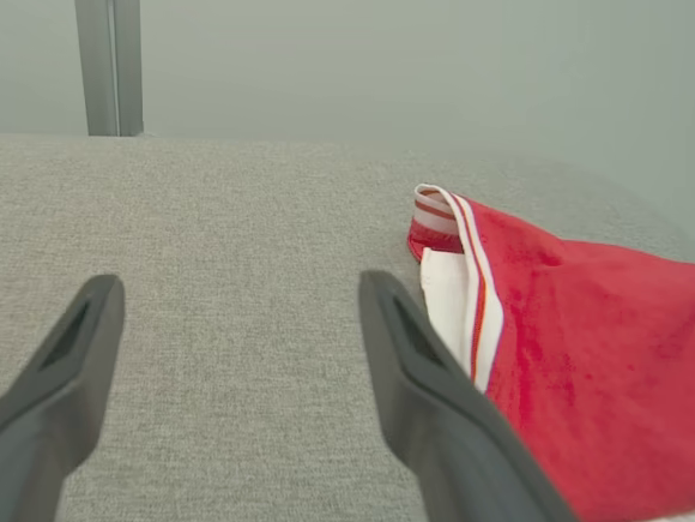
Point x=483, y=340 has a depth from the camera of 27.5 centimeters.
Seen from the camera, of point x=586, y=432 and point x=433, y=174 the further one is point x=433, y=174.
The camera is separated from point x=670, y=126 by 84.7 centimeters.
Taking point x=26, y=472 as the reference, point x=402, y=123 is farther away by 68.9 centimeters.
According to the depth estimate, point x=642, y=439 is 24.3 centimeters from the camera.
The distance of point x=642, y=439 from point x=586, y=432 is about 1.9 centimeters.
